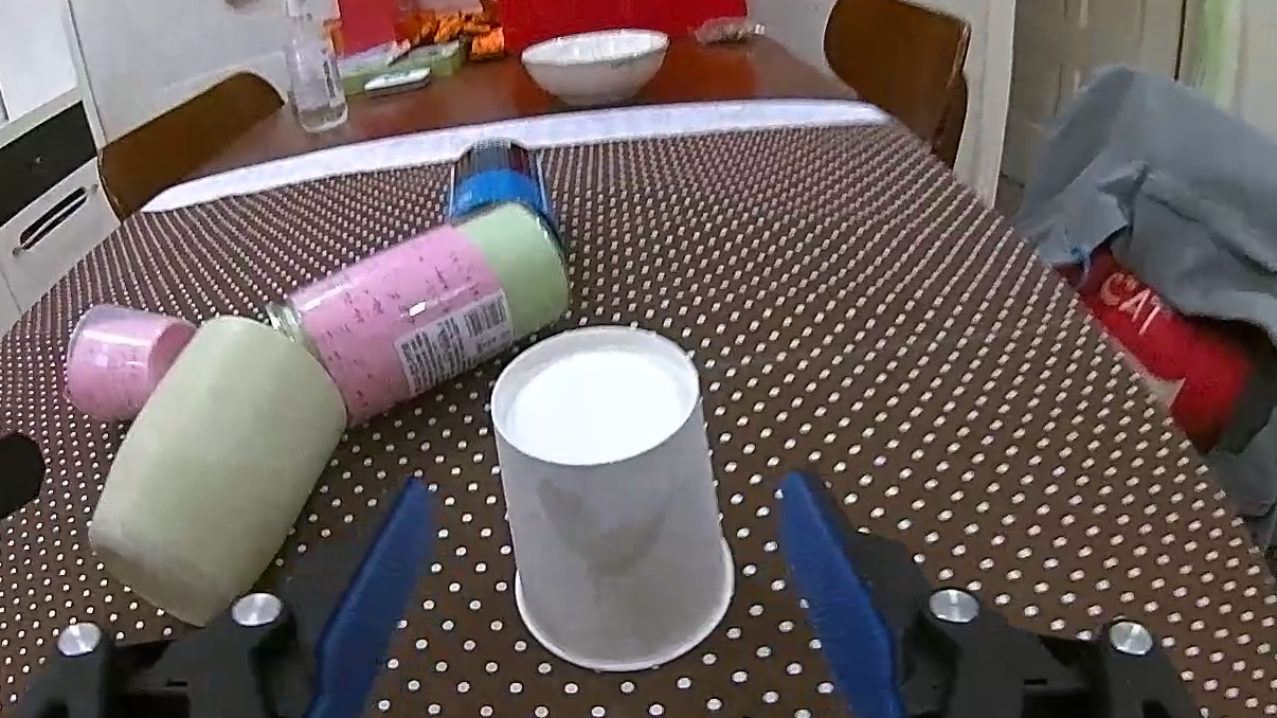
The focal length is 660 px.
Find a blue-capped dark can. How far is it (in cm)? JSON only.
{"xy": [492, 173], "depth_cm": 36.8}
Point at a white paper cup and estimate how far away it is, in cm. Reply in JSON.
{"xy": [622, 555], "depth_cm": 16.0}
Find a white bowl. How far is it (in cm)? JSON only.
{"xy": [592, 67], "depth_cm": 66.1}
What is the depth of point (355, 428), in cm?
29.2
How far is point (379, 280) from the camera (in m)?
0.28
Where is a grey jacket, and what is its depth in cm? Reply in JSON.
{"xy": [1116, 182], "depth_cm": 46.4}
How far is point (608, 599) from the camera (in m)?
0.17
